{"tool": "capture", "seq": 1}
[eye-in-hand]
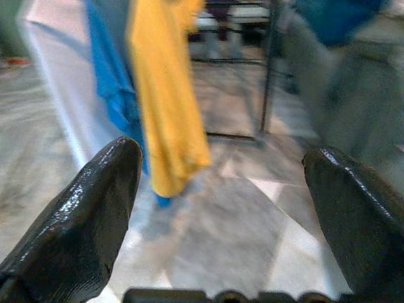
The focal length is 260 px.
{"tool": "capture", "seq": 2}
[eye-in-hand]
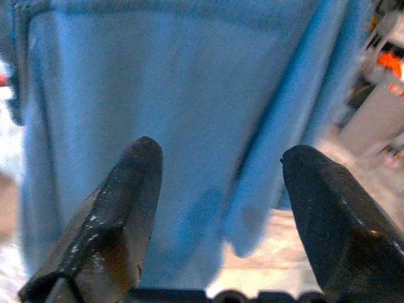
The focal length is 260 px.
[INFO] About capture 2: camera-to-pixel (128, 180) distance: 6.7 cm.
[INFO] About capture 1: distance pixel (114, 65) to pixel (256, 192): 66.5 cm.
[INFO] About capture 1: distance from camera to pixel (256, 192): 94.8 cm.
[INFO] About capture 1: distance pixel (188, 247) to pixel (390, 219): 82.0 cm.
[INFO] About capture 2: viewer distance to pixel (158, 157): 9.0 cm.
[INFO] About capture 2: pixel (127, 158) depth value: 7.8 cm.
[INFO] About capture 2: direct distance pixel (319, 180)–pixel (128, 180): 5.3 cm.
